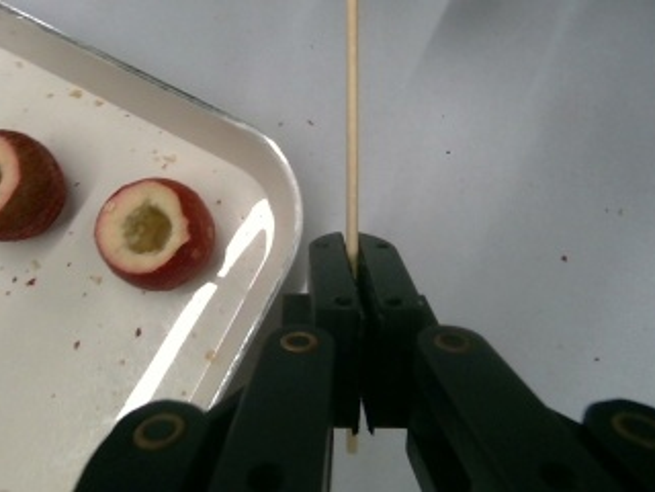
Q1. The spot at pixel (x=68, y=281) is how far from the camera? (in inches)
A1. Around 5.1 inches.

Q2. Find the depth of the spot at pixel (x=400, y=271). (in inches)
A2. Around 3.4 inches.

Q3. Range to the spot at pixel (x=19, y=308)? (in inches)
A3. Around 5.0 inches.

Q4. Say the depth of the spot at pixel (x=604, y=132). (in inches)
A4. Around 5.7 inches.

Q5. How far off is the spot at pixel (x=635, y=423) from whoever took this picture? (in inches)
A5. Around 2.2 inches.

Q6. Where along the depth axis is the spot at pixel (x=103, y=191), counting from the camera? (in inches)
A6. Around 5.3 inches.

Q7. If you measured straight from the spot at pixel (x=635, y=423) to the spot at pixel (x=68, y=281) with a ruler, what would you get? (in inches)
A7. Around 5.4 inches.

